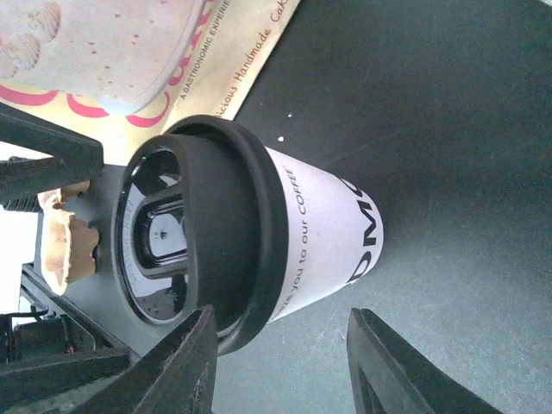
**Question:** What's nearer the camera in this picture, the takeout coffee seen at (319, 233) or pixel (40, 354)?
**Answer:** takeout coffee seen at (319, 233)

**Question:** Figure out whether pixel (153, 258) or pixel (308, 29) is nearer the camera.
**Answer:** pixel (153, 258)

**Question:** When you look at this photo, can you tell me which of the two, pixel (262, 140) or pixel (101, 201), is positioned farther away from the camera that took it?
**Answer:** pixel (101, 201)

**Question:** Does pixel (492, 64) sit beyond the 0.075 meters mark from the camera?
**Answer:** yes

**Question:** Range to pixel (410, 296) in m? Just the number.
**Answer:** 0.178

